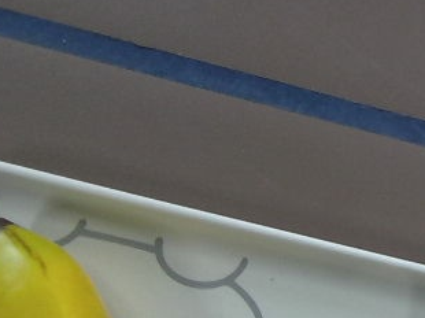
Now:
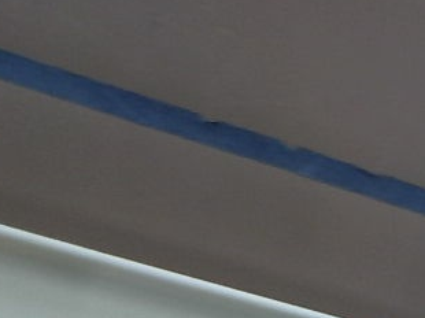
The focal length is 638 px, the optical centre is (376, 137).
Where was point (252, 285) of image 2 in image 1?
out of view
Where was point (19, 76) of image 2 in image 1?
[336, 115]
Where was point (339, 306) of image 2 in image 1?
out of view
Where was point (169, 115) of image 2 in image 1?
out of view
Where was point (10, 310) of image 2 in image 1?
out of view
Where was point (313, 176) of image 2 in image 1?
out of view
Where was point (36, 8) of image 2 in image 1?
[342, 53]
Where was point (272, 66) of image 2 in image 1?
out of view
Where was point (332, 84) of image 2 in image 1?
out of view
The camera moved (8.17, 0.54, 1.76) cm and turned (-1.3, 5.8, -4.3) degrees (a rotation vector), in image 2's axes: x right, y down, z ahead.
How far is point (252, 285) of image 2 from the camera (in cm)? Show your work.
Same point in image 1: out of view, so can't triangulate
Depth by eye ≈ 22.2 cm
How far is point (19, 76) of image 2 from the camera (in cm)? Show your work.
Same point in image 1: (336, 115)
Lens distortion: small
With the camera's turn undone = (336, 115) rotated by (1.3, -5.8, 4.3) degrees = (273, 95)
Shift in x = 273 - 19 = 254 px
Pixels from centre = 273 - 376 = -103 px
Depth = (focal length · move right - pixels from centre · move ahead) / shift = (638 · 8.17 - (-103) · 1.76) / 254 = (5212.46 - (-181.28)) / 254 = 5393.74 / 254 = 21.2 cm
